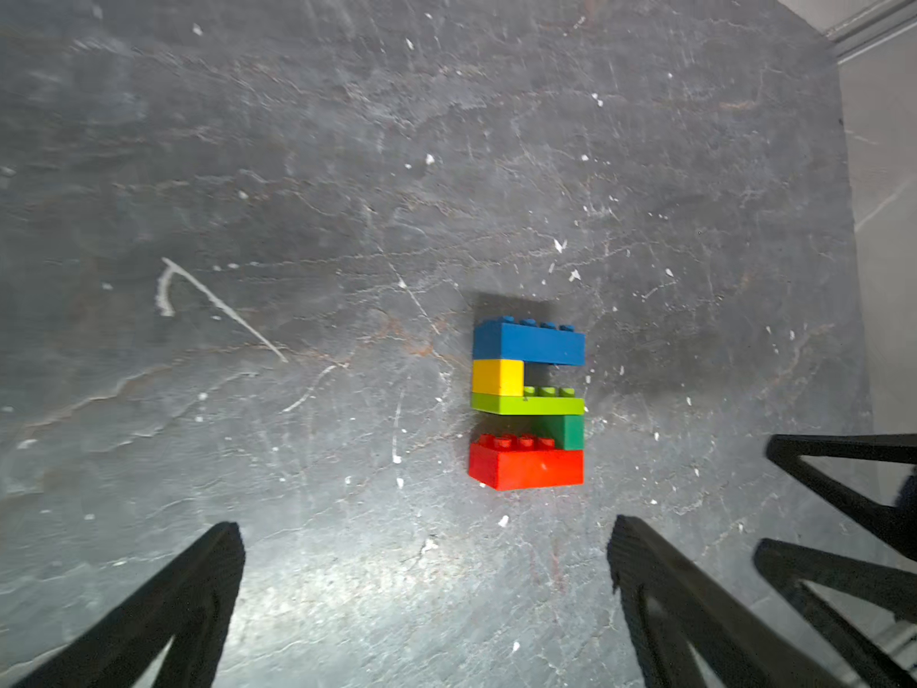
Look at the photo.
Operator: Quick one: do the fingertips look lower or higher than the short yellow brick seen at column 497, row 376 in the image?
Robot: Lower.
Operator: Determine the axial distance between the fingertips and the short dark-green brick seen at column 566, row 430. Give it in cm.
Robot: Around 11.8 cm.
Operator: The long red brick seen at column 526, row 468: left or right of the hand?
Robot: Right.
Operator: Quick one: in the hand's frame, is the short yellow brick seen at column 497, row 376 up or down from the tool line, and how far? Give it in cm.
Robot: 3.1 cm down.
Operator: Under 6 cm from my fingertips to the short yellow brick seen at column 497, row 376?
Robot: Nope.
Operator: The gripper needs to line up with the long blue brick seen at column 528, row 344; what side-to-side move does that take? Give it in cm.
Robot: 6.0 cm to the right.
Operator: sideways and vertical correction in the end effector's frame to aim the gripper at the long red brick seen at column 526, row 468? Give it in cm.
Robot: 5.6 cm to the right, then 7.4 cm down.
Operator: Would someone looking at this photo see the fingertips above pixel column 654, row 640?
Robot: Yep.
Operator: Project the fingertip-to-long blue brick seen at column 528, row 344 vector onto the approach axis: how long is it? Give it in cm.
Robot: Around 13.4 cm.
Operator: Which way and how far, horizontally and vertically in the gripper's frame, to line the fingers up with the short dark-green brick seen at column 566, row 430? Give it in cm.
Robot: 8.4 cm to the right, then 6.5 cm down.
